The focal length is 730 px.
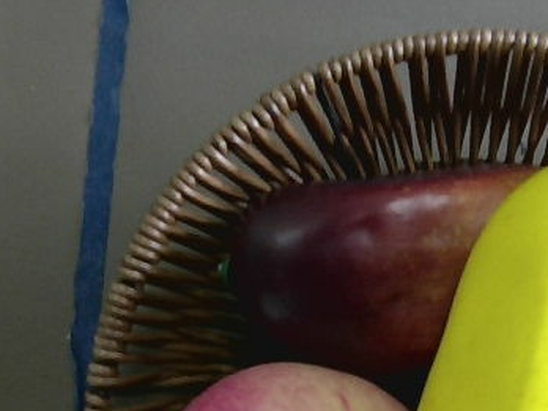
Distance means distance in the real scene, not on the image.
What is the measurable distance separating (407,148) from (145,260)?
88mm

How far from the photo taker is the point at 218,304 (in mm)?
238

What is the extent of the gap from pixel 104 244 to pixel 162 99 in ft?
0.18

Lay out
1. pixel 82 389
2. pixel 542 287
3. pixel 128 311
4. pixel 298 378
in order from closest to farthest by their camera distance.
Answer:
pixel 542 287 < pixel 298 378 < pixel 128 311 < pixel 82 389

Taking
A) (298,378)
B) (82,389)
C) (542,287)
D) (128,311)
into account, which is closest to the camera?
(542,287)

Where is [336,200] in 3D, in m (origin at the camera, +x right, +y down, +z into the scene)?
(0.017, -0.001, 0.196)

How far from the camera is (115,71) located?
26.5cm

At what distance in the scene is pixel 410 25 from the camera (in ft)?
0.84

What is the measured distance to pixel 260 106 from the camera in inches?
8.34

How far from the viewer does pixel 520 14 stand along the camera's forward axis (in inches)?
9.91

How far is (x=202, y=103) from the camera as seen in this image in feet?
0.86

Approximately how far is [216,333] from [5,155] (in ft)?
0.32

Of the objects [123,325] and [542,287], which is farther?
[123,325]

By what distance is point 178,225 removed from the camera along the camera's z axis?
22.0 cm

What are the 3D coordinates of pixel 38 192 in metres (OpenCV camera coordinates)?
(-0.081, -0.004, 0.265)

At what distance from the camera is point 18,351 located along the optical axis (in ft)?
0.86

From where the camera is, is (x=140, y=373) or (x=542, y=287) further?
(x=140, y=373)

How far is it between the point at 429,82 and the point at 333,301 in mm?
74

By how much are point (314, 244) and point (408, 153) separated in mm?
60

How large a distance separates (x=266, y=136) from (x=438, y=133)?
56 millimetres

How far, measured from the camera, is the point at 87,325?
0.26 m

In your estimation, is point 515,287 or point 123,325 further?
point 123,325

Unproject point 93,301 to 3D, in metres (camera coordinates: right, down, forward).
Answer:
(-0.062, 0.034, 0.261)
